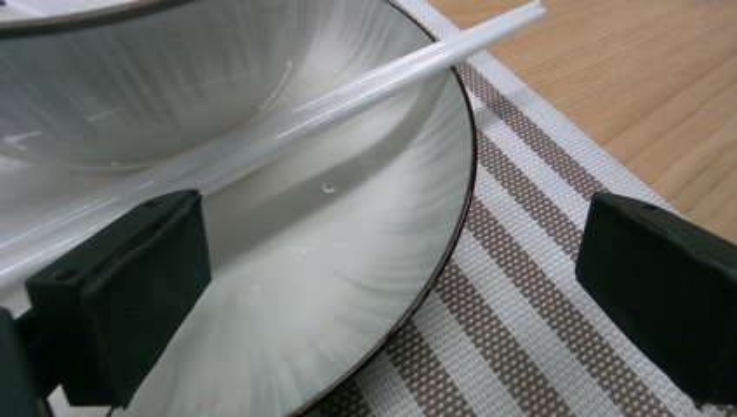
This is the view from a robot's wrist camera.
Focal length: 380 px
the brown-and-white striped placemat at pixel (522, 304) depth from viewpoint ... 11.3 cm
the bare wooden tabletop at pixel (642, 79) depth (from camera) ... 17.3 cm
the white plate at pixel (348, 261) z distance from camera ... 10.8 cm
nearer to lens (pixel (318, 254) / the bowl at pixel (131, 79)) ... The bowl at pixel (131, 79)
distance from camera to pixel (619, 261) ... 7.6 cm
